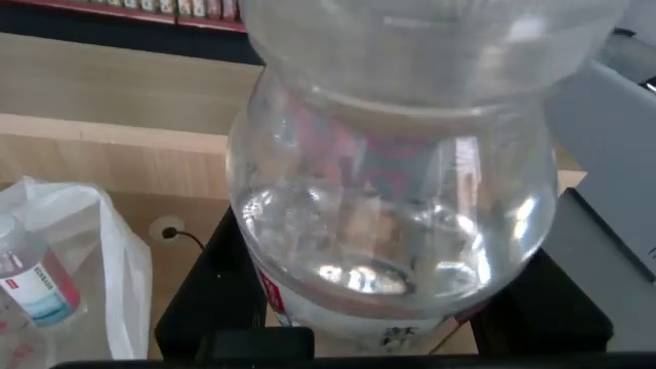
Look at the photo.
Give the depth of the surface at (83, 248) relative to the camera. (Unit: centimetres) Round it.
50
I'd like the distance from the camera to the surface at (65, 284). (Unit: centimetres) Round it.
45
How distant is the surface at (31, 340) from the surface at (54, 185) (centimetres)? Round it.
20
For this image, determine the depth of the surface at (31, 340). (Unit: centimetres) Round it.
43
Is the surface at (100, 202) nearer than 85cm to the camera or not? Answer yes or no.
yes
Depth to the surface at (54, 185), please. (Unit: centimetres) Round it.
46
